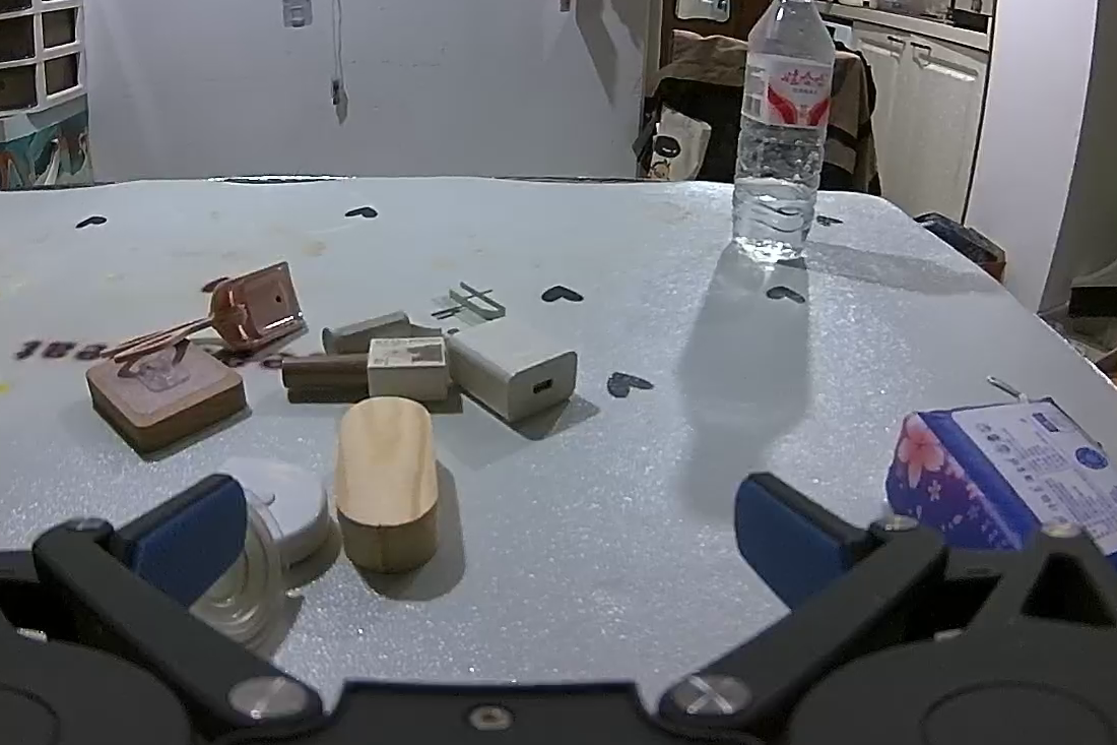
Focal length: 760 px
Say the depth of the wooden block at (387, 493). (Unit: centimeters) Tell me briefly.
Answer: About 27.4 cm.
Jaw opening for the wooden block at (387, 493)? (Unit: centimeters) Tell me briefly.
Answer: 3.9 cm
